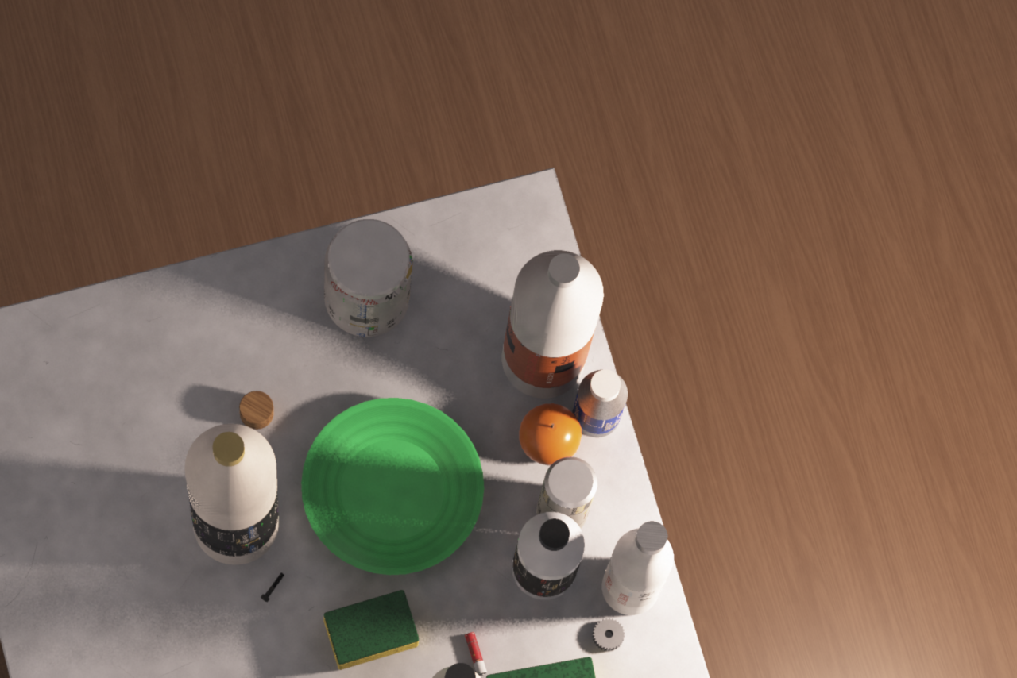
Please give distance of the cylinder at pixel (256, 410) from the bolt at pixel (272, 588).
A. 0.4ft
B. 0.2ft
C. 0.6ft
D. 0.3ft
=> C
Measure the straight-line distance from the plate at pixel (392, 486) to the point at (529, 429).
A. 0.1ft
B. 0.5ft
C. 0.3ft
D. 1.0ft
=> B
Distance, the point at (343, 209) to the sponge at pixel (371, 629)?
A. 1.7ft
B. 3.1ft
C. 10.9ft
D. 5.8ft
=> B
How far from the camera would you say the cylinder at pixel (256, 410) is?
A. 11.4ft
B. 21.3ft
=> A
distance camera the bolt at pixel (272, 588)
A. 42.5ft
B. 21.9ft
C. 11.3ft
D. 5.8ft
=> C
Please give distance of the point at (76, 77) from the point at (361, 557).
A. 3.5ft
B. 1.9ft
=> A
